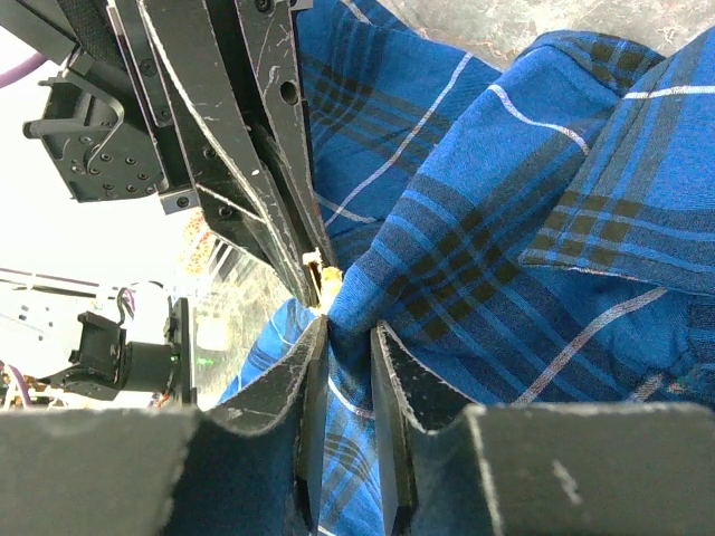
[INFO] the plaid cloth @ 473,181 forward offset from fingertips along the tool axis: 4 cm.
